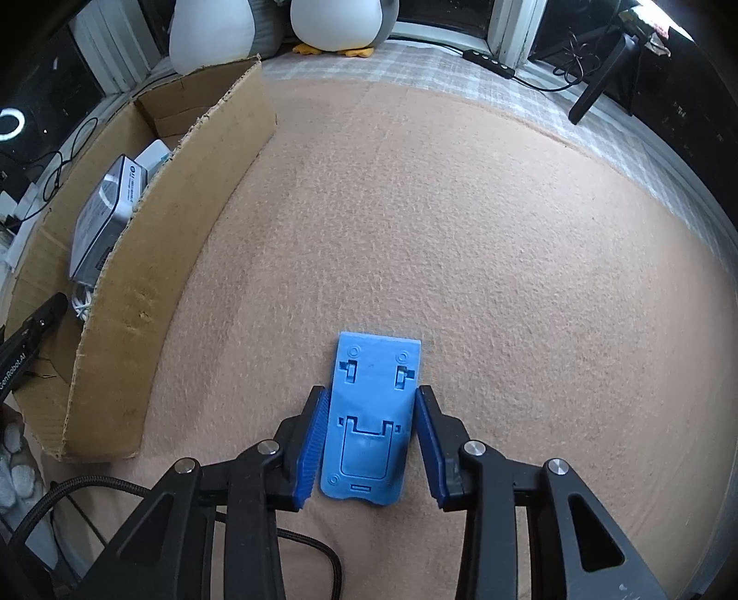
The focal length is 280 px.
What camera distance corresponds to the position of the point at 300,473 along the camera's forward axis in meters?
0.071

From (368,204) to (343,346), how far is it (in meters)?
0.084

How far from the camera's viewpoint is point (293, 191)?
159 mm

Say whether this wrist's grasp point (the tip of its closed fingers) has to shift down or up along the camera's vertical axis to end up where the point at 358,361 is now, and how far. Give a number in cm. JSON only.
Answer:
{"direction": "up", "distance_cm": 1.8}

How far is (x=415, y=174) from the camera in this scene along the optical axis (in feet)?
0.532

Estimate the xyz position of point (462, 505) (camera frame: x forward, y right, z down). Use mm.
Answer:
(65, 26, 52)

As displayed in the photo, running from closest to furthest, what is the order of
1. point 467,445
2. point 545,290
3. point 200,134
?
point 467,445
point 200,134
point 545,290

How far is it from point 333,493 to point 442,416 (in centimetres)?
6.2

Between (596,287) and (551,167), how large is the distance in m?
0.105

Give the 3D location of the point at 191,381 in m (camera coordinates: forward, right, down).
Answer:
(0.128, -0.096, 0.033)

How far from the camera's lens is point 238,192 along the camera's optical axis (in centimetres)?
16.1

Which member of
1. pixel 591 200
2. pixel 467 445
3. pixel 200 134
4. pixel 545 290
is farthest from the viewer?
pixel 591 200

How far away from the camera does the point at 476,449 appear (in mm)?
75

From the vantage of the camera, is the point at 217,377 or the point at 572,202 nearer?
the point at 217,377

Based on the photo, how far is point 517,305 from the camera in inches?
5.44

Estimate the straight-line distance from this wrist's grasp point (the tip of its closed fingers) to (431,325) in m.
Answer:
0.045

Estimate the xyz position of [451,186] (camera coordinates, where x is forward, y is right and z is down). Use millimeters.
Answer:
(160, 51, -84)

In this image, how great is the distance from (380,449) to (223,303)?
4.29 inches

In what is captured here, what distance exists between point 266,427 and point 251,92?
0.627 ft

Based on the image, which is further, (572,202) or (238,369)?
(572,202)

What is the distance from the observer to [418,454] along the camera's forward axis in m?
0.120

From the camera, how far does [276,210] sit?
15.5cm

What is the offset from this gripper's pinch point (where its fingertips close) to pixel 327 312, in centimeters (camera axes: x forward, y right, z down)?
(0.9, -2.2, -4.0)

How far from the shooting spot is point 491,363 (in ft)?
0.427

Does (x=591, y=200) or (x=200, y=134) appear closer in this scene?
(x=200, y=134)

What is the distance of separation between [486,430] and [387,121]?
21.6 cm

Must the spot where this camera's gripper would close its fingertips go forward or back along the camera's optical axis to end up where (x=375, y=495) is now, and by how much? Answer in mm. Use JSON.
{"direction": "back", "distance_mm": 19}
